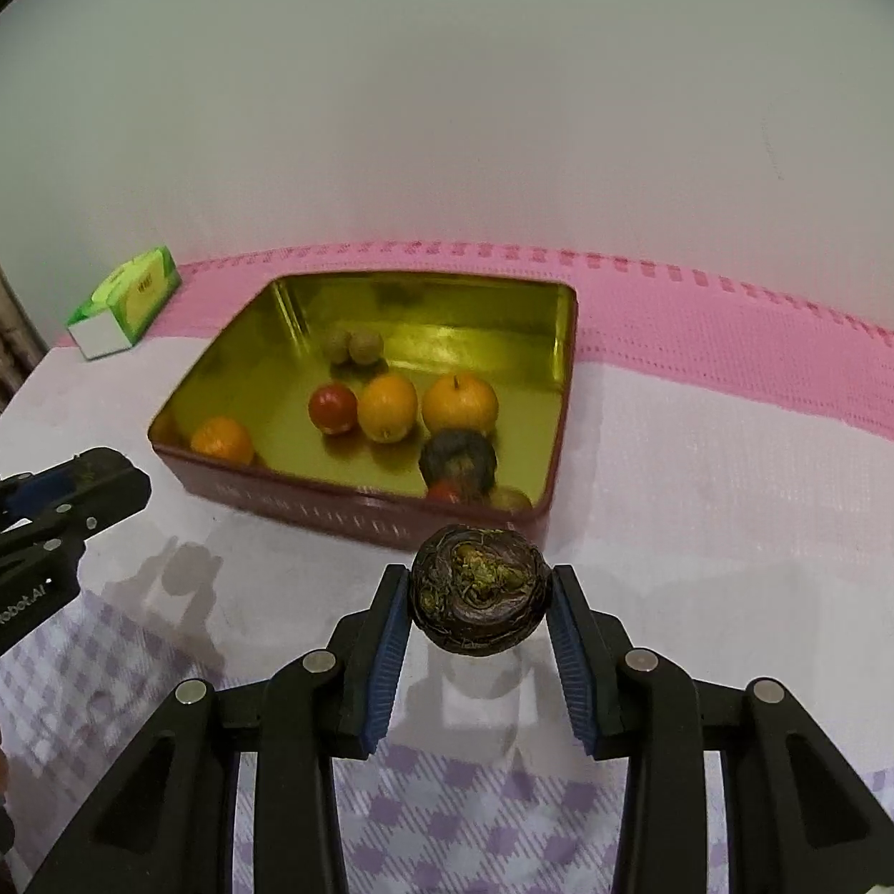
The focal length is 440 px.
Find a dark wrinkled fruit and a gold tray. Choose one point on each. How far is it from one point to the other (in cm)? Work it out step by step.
Dark wrinkled fruit: pixel (479, 584), depth ≈ 10.3 cm
Gold tray: pixel (502, 329), depth ≈ 30.4 cm
Offset across the image ≈ 12.7 cm
Depth offset = 30.4 − 10.3 = 20.1 cm
Straight-line distance = √(offset across the image² + depth offset²) = √(12.7² + 20.1²) = 23.8 cm
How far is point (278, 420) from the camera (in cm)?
27.1
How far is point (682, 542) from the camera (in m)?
0.204
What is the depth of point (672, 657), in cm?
17.0
